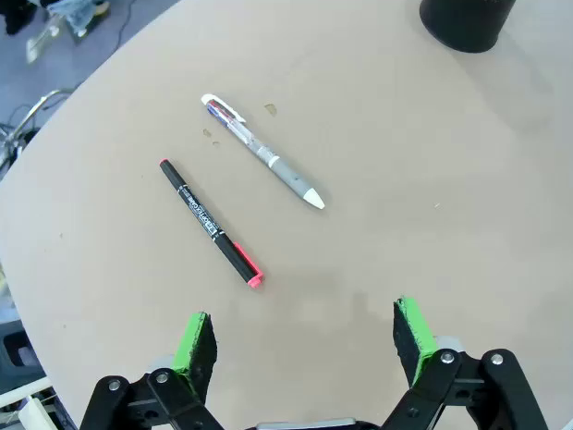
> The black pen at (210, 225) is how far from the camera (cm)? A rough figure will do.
25 centimeters
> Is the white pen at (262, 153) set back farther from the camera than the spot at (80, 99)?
no
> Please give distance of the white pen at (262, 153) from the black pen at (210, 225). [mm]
69 millimeters
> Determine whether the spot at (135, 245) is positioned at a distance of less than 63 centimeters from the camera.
yes
